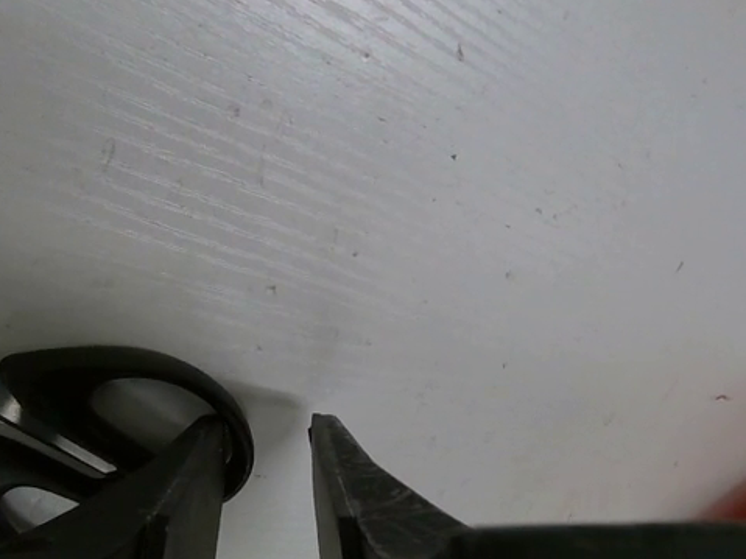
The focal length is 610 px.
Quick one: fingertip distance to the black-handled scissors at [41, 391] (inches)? about 2.0 in
